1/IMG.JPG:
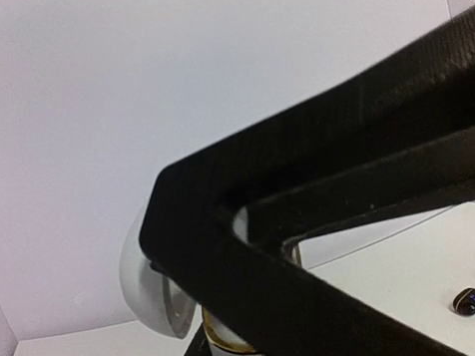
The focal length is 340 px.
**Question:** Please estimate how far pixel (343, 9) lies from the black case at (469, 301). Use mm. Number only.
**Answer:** 577

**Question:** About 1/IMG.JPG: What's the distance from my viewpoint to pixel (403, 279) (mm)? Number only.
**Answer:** 540

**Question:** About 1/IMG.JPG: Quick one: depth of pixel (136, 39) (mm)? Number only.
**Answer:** 499

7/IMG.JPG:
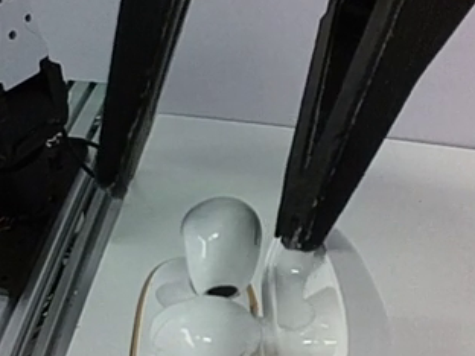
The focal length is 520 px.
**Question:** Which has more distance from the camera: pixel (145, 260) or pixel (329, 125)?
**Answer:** pixel (145, 260)

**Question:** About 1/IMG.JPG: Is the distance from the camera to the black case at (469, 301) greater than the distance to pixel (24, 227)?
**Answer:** no

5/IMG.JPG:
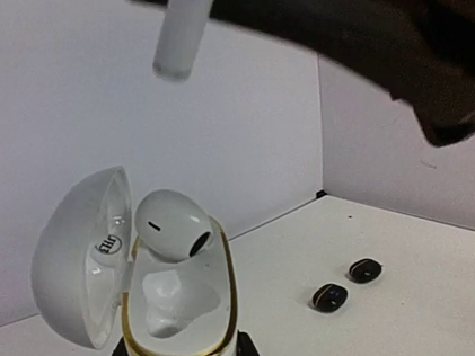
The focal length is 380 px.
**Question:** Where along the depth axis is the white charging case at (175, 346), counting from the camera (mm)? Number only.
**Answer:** 65

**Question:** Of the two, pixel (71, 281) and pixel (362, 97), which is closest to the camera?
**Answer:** pixel (71, 281)

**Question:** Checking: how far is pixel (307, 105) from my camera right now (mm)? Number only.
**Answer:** 943

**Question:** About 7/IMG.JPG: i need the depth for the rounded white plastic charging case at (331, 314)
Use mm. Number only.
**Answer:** 81

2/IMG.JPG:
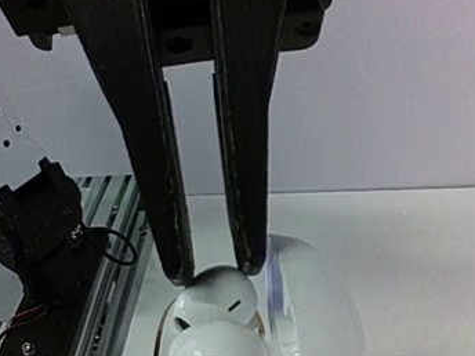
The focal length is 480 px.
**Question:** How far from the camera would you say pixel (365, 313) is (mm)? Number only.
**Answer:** 438

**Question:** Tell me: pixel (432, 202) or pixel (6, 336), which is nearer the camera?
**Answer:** pixel (6, 336)

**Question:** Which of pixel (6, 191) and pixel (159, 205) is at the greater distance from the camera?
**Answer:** pixel (6, 191)

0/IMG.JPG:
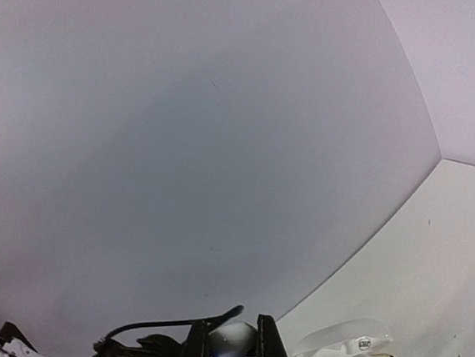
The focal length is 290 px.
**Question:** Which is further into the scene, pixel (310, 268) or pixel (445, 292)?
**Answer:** pixel (310, 268)

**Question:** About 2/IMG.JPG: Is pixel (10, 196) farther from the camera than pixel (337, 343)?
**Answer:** yes

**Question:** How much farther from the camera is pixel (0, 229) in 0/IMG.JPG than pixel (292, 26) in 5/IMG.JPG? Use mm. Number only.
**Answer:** 297

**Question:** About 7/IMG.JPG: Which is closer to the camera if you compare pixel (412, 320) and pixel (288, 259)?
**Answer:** pixel (288, 259)

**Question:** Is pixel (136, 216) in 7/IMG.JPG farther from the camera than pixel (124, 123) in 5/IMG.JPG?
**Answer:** no

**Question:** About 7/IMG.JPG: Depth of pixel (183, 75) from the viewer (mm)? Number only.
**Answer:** 572

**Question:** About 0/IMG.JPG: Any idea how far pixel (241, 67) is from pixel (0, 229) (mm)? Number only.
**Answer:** 477

